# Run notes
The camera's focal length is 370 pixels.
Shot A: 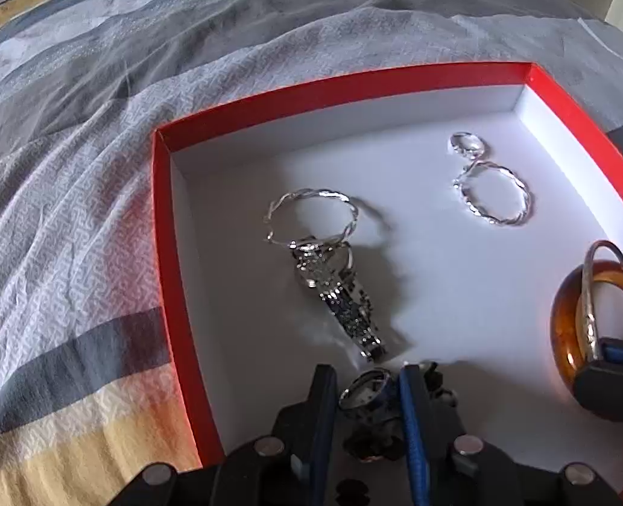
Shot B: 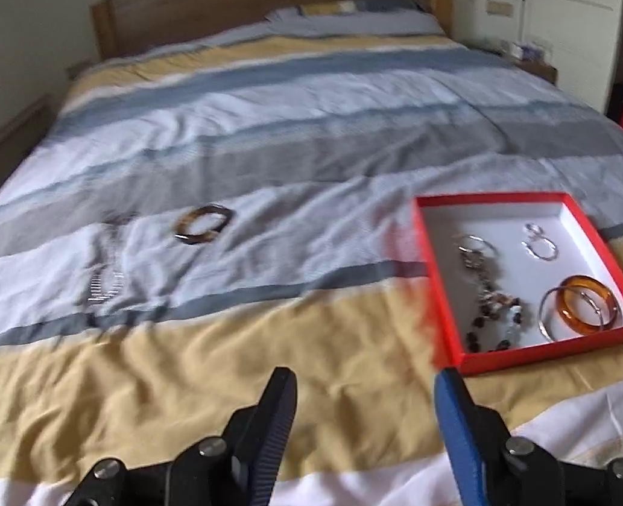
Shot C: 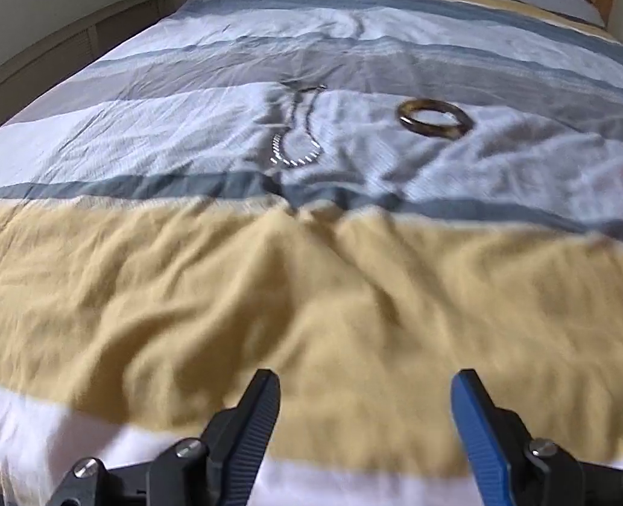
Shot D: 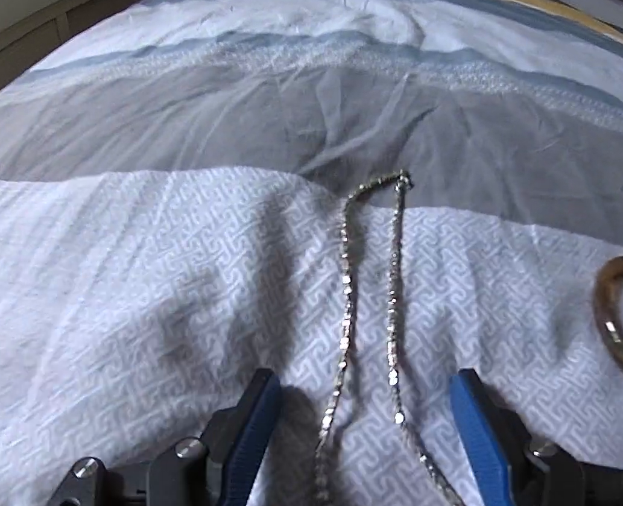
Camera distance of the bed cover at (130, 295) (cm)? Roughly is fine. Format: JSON {"estimate_cm": 13}
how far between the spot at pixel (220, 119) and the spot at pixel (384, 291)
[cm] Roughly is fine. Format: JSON {"estimate_cm": 15}
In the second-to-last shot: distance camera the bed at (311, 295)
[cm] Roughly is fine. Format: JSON {"estimate_cm": 21}
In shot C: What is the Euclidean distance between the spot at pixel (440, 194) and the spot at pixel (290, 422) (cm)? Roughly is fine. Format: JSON {"estimate_cm": 19}
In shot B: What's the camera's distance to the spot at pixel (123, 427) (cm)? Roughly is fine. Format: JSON {"estimate_cm": 26}
